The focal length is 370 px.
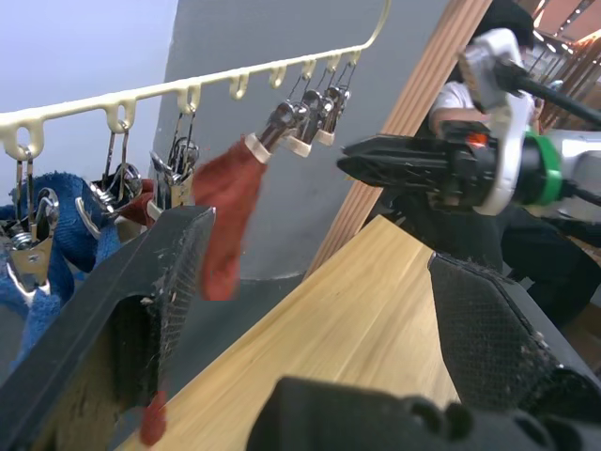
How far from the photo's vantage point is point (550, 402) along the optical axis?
0.201 ft

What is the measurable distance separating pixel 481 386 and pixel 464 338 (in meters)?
0.011

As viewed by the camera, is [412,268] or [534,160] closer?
[534,160]

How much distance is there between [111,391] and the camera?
6.1 centimetres

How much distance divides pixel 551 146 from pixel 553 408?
24.2 cm

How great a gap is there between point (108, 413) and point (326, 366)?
0.342m

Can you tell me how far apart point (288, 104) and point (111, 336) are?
0.190 m

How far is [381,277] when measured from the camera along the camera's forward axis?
0.518m

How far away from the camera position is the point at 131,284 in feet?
0.205

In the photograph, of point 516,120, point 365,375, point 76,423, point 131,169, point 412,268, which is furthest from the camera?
point 412,268

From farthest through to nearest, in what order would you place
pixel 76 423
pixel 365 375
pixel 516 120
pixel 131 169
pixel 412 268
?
pixel 412 268 > pixel 365 375 > pixel 516 120 > pixel 131 169 > pixel 76 423

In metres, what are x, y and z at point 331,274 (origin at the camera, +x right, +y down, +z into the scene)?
(0.044, 0.065, 0.506)

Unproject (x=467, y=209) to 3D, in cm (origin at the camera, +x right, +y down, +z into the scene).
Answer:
(12.0, -1.3, 26.1)

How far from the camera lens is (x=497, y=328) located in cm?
7.2

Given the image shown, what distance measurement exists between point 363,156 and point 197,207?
6.47 inches

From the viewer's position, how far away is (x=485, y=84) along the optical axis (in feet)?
0.708

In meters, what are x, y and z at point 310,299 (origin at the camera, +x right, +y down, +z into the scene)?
(0.015, 0.089, 0.459)

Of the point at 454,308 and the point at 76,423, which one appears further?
the point at 454,308

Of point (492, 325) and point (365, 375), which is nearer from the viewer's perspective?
point (492, 325)

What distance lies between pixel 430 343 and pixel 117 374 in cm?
43.3

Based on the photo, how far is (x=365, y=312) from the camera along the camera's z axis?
0.456 m

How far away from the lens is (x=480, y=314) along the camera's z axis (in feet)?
0.256

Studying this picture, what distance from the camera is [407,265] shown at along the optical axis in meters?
0.548
